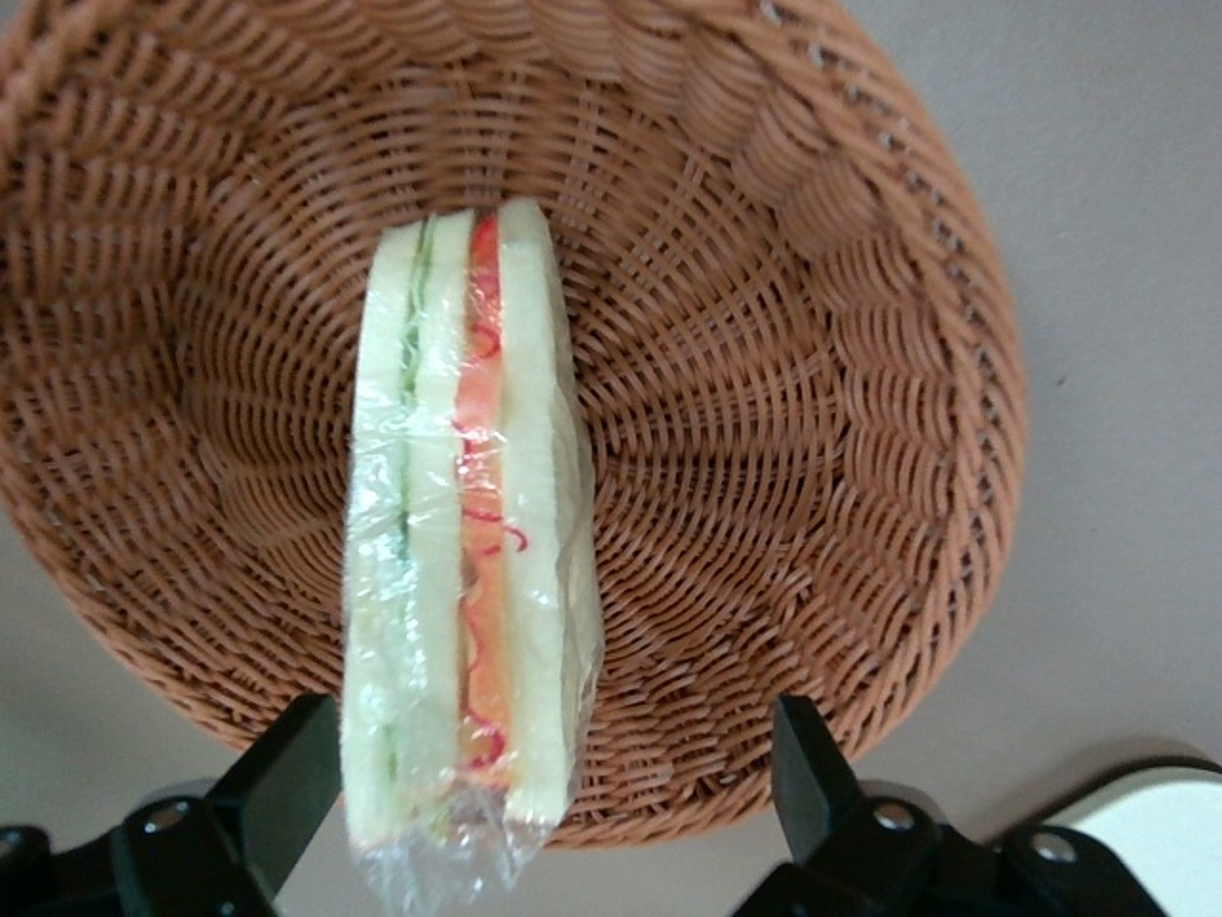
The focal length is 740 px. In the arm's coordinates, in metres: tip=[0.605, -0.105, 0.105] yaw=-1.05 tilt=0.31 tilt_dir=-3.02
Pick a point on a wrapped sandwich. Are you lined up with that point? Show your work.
Wrapped sandwich: at (468, 554)
Where the gripper would land: (561, 705)
Offset right in the image: about -0.022 m
Offset up in the image: about 0.029 m
Image right, in the arm's axes = (cos(yaw), sin(yaw)) = (cos(-1.05), sin(-1.05)) = (0.498, -0.867)
Image up, in the arm's axes = (-sin(yaw), cos(yaw)) = (0.867, 0.498)
Move = offset right * image right + offset up * image up = -0.022 * (0.498, -0.867) + 0.029 * (0.867, 0.498) = (0.014, 0.034) m
New position = tip + move = (0.605, -0.105) + (0.014, 0.034) = (0.619, -0.071) m
Distance to move = sqrt(0.014^2 + 0.034^2) = 0.037 m
Lined up (within 0.02 m)? 0.037 >= 0.02, so no
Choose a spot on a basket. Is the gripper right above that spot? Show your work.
Basket: at (802, 344)
Where the gripper would land: (561, 705)
Offset right in the image: about 0.059 m
Offset up in the image: about 0.054 m
Image right, in the arm's axes = (cos(yaw), sin(yaw)) = (cos(-1.05), sin(-1.05)) = (0.498, -0.867)
Image up, in the arm's axes = (-sin(yaw), cos(yaw)) = (0.867, 0.498)
Move = offset right * image right + offset up * image up = 0.059 * (0.498, -0.867) + 0.054 * (0.867, 0.498) = (0.076, -0.024) m
New position = tip + move = (0.605, -0.105) + (0.076, -0.024) = (0.681, -0.129) m
Distance to move = sqrt(0.076^2 + (-0.024)^2) = 0.080 m
Lined up (within 0.02 m)? 0.080 >= 0.02, so no
